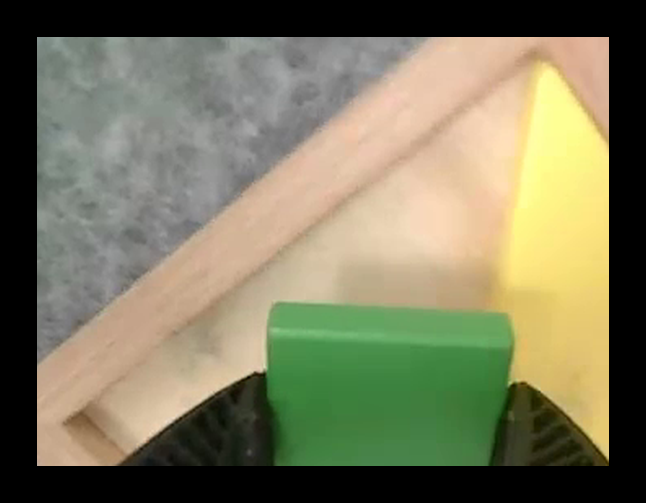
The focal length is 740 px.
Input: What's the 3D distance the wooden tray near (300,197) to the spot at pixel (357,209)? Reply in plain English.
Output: About 0.011 m.
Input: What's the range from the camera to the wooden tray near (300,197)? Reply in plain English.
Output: It's roughly 0.129 m from the lens.
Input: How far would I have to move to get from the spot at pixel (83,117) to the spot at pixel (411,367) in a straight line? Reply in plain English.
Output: My estimate is 0.071 m.
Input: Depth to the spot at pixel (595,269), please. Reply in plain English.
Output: 0.132 m or so.
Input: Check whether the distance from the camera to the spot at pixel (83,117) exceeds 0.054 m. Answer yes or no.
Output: yes
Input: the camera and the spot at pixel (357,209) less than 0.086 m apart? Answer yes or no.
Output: no
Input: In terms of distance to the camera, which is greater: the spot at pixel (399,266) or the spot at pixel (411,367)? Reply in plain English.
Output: The spot at pixel (399,266) is farther.
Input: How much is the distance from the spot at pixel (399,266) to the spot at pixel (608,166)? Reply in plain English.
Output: They're about 0.040 m apart.
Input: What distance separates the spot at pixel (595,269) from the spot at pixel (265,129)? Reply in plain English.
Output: ~0.063 m
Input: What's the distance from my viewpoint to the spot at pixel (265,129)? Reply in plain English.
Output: Estimated at 0.131 m.
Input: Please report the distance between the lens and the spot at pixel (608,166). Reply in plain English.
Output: 0.127 m from the camera.
